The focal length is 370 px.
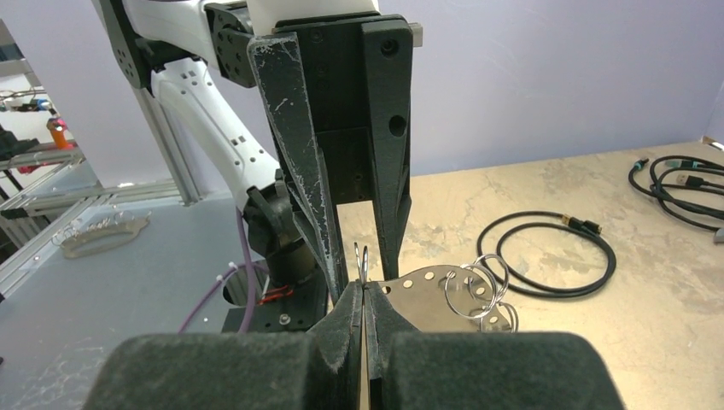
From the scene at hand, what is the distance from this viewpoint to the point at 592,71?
2.166 feet

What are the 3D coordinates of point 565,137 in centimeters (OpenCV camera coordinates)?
(38.6, -14.3, 72.3)

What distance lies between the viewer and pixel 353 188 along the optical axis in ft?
0.703

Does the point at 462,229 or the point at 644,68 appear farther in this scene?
the point at 644,68

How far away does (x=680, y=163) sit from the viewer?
63.4 centimetres

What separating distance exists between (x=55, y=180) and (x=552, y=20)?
1.317m

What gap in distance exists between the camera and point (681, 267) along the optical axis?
0.452 m

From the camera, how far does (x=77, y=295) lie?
0.545m

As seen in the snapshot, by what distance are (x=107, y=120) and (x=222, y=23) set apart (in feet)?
2.428

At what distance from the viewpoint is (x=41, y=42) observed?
73.2 cm

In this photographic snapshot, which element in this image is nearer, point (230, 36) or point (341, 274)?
point (341, 274)

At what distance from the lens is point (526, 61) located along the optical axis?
2.127 feet

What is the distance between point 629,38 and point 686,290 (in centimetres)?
45.2

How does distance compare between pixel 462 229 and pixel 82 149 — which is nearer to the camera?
pixel 462 229

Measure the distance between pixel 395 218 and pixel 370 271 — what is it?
1.208ft

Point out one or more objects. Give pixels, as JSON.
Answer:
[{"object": "keyring", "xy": [446, 295]}]

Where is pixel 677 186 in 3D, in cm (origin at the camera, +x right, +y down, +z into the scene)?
(49.6, -3.8, 58.8)

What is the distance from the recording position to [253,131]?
703 millimetres
